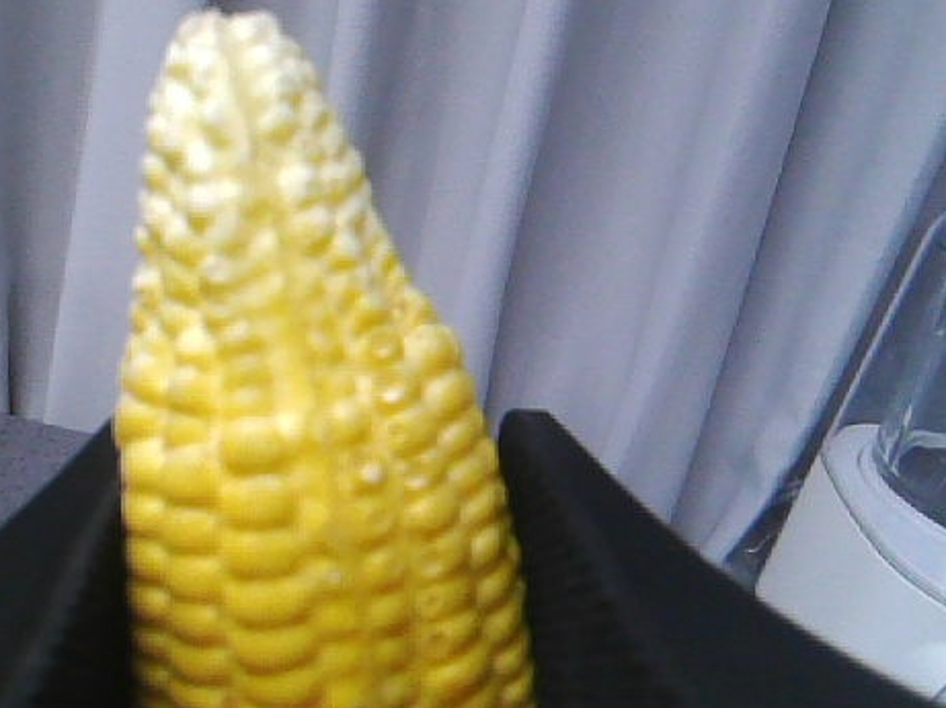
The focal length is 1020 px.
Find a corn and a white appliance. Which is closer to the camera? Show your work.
Corn: at (327, 590), depth ≈ 7.9 cm
White appliance: at (883, 557), depth ≈ 58.3 cm
Comparison: 7.9 < 58.3
Closer to the camera: corn
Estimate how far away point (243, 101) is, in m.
0.095
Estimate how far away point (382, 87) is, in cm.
70.0
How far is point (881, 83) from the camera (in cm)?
65.7
